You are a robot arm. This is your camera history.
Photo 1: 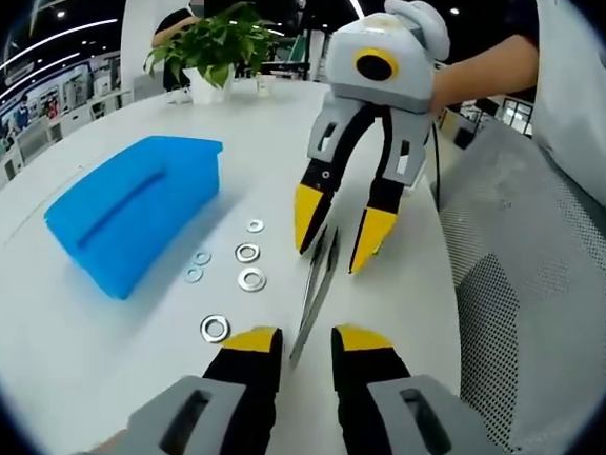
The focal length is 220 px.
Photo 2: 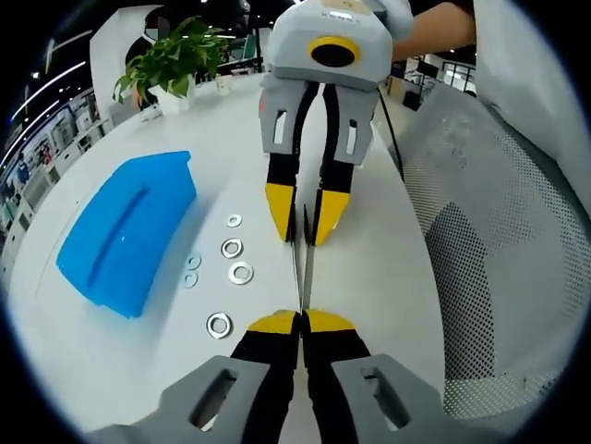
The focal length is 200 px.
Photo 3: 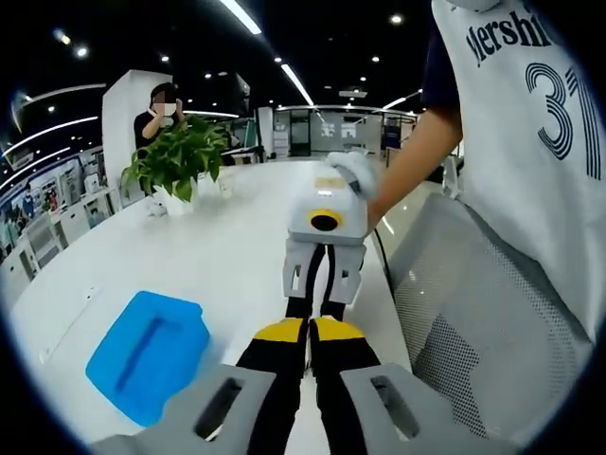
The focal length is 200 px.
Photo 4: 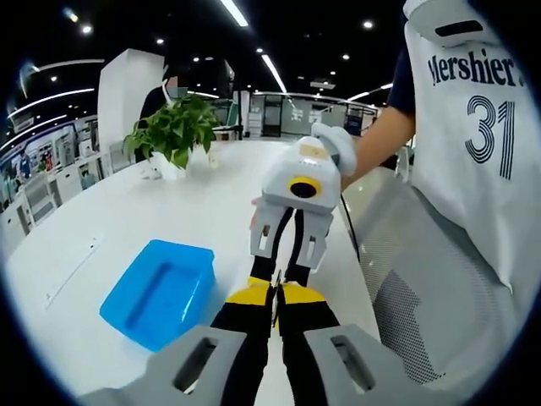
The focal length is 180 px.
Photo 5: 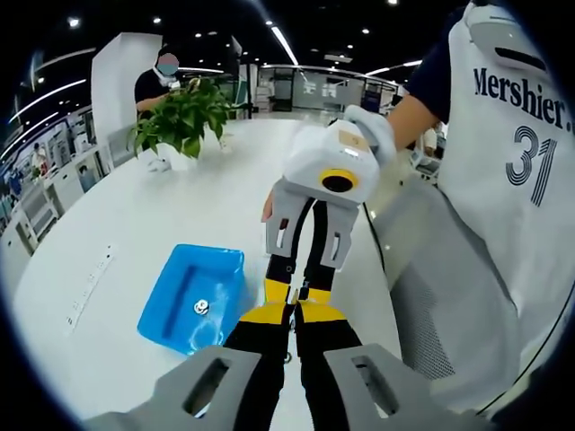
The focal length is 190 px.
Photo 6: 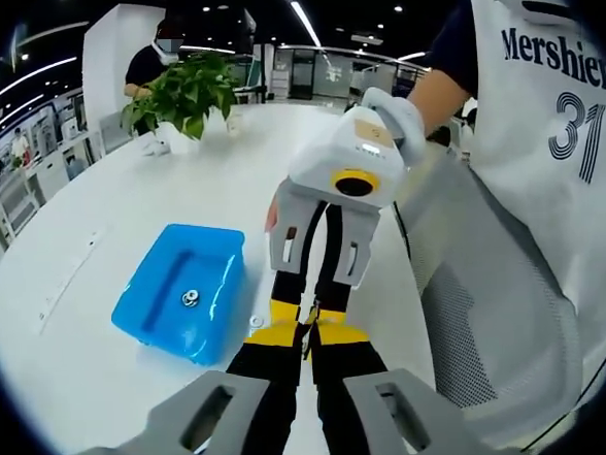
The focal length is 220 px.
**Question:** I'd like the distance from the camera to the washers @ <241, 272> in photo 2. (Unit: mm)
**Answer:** 144 millimetres or so.

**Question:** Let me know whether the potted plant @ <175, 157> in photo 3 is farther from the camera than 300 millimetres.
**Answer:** yep

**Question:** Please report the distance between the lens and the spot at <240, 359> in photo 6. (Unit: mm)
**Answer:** Roughly 69 millimetres from the viewpoint.

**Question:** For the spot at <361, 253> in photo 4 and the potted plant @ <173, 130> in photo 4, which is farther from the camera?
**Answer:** The potted plant @ <173, 130> in photo 4 is deeper.

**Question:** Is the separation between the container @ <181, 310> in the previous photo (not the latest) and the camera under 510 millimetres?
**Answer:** yep

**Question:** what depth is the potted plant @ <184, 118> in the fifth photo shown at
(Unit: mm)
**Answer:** It's 443 millimetres away.

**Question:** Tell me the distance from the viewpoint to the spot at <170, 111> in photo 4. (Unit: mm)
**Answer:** It's about 532 millimetres away.

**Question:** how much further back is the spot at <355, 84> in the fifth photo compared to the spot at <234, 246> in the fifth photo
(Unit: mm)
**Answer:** Roughly 4452 millimetres.

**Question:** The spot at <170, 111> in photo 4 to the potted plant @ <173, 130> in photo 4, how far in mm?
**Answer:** It's about 144 millimetres.

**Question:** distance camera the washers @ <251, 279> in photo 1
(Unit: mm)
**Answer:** Looks like 151 millimetres.

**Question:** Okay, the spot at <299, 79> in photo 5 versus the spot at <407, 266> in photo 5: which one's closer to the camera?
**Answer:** I'd say the spot at <407, 266> in photo 5.

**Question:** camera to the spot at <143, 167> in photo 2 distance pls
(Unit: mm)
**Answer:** It's roughly 180 millimetres from the lens.

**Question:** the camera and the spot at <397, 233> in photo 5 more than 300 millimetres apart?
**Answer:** yep

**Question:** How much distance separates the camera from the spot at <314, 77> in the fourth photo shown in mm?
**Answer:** It's roughly 4175 millimetres from the lens.

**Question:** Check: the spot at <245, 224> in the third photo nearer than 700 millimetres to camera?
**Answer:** yep

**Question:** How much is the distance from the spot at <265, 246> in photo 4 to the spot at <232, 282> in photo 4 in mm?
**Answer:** 126 millimetres or so.

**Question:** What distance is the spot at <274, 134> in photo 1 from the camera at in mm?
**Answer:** Estimated at 377 millimetres.

